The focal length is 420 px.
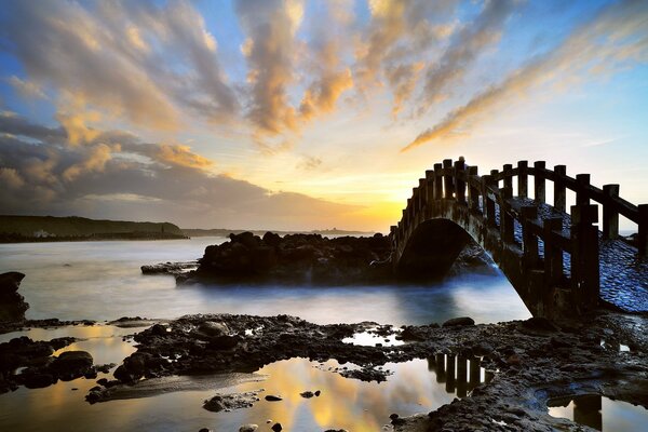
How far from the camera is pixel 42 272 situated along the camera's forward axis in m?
28.4

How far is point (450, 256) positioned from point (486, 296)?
306 cm

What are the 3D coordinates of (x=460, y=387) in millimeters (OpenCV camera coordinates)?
(1655, 2073, 5066)

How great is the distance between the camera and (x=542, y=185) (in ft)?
37.6

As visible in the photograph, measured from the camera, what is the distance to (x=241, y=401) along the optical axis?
185 inches

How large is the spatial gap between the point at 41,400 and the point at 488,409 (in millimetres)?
4907

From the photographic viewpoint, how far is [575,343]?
5828mm

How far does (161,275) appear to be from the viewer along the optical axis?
79.1 ft

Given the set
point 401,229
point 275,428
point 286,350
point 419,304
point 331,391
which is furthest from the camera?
point 401,229

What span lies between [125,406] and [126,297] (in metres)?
13.2

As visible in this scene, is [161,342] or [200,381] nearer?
[200,381]

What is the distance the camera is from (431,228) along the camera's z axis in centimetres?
1634

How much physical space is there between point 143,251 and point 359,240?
4813 cm

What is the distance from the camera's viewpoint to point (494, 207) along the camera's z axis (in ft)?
35.6

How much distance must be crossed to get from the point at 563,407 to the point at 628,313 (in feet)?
11.7

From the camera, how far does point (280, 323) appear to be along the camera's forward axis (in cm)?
851

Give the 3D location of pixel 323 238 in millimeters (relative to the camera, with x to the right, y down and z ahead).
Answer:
(-34, 1378, 26031)

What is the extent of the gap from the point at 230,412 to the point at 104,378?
6.78 ft

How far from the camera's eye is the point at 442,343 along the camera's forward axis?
6.63 meters

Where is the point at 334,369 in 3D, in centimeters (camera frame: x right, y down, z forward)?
(14, 210, 571)

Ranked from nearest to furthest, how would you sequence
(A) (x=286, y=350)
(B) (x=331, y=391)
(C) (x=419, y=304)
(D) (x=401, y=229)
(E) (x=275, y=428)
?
(E) (x=275, y=428)
(B) (x=331, y=391)
(A) (x=286, y=350)
(C) (x=419, y=304)
(D) (x=401, y=229)

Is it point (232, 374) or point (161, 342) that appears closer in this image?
point (232, 374)

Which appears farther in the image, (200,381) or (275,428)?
(200,381)
